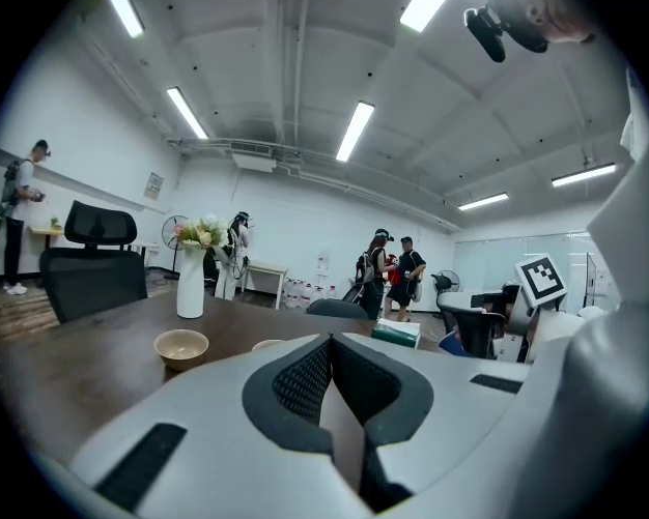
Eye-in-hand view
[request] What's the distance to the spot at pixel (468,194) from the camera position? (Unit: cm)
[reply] About 323.5 centimetres.
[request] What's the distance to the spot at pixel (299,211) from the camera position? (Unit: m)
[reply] About 3.425 metres.
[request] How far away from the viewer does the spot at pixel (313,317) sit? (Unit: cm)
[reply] About 71.0 centimetres.
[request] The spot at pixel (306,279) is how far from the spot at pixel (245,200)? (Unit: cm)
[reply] About 226.8 centimetres.
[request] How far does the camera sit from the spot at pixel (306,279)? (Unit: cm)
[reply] About 337.9 centimetres.
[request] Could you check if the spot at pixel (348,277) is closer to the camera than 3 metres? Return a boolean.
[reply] False
